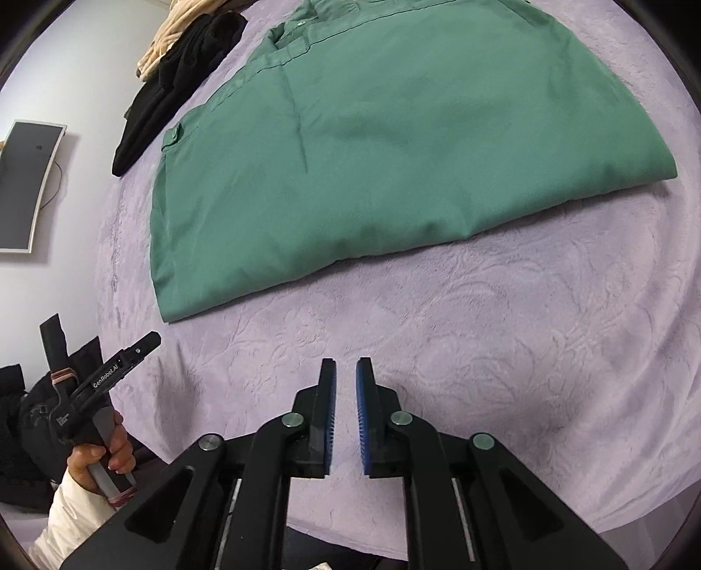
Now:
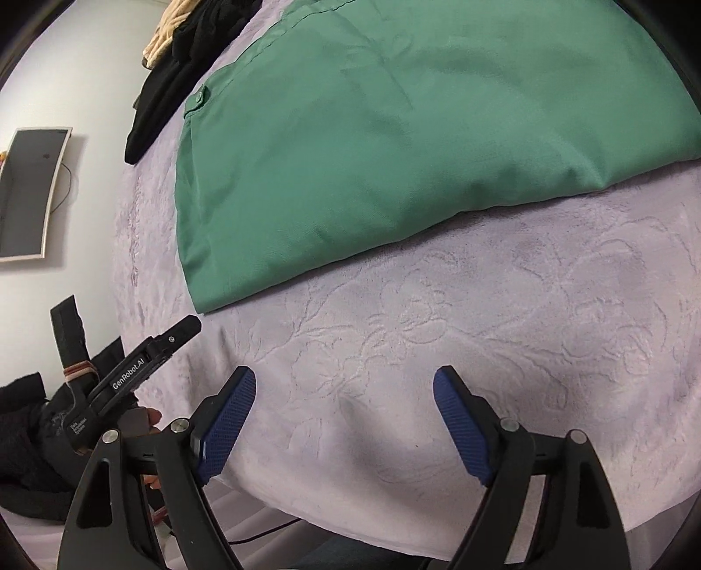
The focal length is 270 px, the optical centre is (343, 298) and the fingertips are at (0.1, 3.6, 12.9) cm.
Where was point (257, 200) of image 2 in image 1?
[206, 240]
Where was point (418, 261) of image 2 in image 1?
[309, 296]
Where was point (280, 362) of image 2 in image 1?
[220, 365]
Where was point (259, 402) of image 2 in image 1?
[205, 396]
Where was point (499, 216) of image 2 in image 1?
[372, 262]
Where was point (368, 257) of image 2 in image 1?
[278, 290]
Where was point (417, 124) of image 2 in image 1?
[310, 191]
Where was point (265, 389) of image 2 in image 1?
[210, 386]
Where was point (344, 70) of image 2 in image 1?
[271, 135]
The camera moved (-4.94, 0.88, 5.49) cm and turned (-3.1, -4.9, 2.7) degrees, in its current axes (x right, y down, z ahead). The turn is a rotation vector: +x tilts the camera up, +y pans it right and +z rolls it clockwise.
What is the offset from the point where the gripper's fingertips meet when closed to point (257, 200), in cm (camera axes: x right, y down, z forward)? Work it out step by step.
Match in image 1: (206, 240)
Lens distortion: significant, but it mostly cancels in the depth
Corrected for the turn = (206, 240) rotated by (3.1, 4.9, -2.7) degrees = (230, 233)
Shift in y = 233 − 200 = 33 px
Pixels from centre = 233 − 298 = -65 px
Depth = (focal length × move down − pixels from centre × move ahead) / shift = (270 × 0.88 − (-65) × 5.49) / 33 = (237.6 − (-356.85)) / 33 = 594.45 / 33 = 18.0 cm
Right of the camera ≈ -6.2 cm
Down from the camera ≈ -7.1 cm
Offset = (right, down, depth) − fingertips = (-6.2, -7.1, 18.0) − (0.1, 3.6, 12.9) = (-6.3, -10.7, 5.1) cm
Between the fingers? no
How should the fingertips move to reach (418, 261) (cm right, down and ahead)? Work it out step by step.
Match in image 1: (309, 296)
Lens distortion: small
Corrected for the turn = (309, 296) rotated by (3.1, 4.9, -2.7) degrees = (332, 282)
Shift in x = 332 − 418 = -86 px
Pixels from centre = 332 − 343 = -11 px
Depth = (focal length × move right − pixels from centre × move ahead) / shift = (270 × (-4.94) − (-11) × 5.49) / (-86) = (-1333.8 − (-60.39)) / (-86) = -1273.41 / (-86) = 14.8 cm
Right of the camera = (x − centre x) × depth / focal length = (418 − 343) × 14.8 / 270 = 4.1 cm
Down from the camera = (y − centre y) × depth / focal length = (261 − 298) × 14.8 / 270 = -2.0 cm
Offset = (right, down, depth) − fingertips = (4.1, -2.0, 14.8) − (0.1, 3.6, 12.9) = (4.0, -5.6, 1.9) cm
Between the fingers? no
